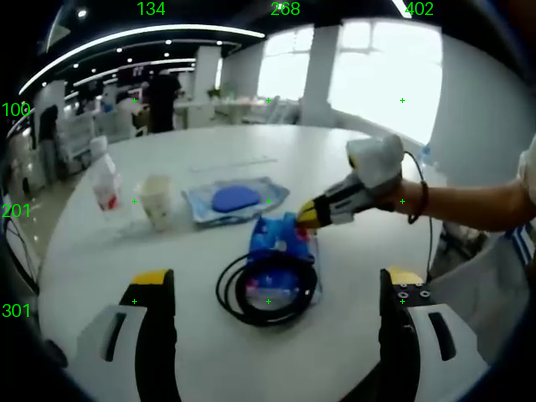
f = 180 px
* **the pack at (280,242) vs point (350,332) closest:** Point (350,332).
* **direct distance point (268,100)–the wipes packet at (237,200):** 345.1 cm.
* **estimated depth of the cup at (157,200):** 23.2 cm.
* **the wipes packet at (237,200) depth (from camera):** 35.5 cm.
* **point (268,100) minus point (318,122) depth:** 165.5 cm.
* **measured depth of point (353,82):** 208.0 cm.
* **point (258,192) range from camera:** 39.2 cm.
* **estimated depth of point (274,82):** 349.4 cm.
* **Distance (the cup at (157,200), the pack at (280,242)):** 20.3 cm.
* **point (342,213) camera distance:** 23.4 cm.
